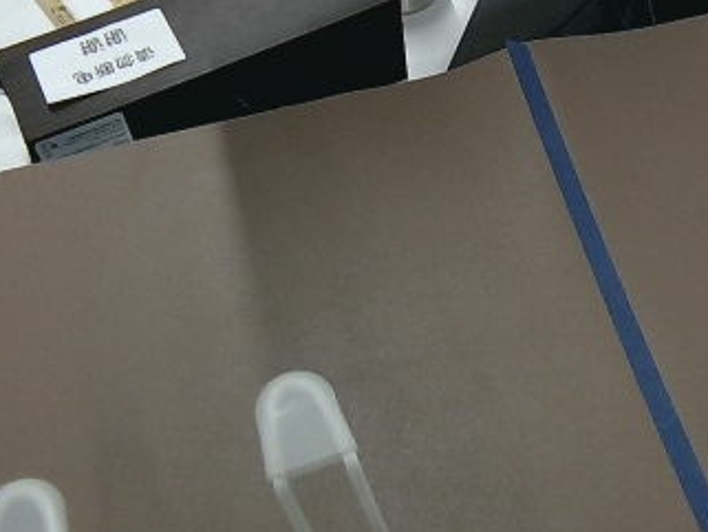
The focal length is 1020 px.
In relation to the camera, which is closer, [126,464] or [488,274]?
[126,464]

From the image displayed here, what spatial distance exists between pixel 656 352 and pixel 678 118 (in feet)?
0.417

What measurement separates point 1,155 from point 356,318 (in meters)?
0.322

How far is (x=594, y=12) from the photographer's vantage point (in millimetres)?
610

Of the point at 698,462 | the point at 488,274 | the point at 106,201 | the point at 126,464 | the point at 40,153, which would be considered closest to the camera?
the point at 698,462

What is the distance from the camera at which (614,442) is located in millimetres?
391

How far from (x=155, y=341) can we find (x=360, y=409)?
9.4cm

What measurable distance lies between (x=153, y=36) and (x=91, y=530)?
1.013 feet

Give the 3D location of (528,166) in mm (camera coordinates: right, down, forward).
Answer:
(81, -46, 468)

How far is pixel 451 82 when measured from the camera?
0.500m

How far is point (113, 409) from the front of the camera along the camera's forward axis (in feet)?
1.388

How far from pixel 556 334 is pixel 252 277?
0.440ft

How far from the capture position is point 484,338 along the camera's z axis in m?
0.421

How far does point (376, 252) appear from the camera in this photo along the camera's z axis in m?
0.451

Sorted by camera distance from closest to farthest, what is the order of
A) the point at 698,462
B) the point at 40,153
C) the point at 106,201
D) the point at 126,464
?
the point at 698,462 < the point at 126,464 < the point at 106,201 < the point at 40,153

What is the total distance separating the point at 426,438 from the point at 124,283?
15.3cm

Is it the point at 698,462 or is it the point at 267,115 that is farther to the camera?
the point at 267,115

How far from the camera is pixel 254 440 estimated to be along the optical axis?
1.338 ft

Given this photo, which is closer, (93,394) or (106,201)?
(93,394)

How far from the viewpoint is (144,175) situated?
0.490 metres

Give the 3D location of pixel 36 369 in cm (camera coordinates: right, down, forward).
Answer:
(-13.2, 4.3, 43.7)

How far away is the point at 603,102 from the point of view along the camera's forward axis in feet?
1.588

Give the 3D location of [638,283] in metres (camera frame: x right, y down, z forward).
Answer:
(0.121, 0.008, 0.428)
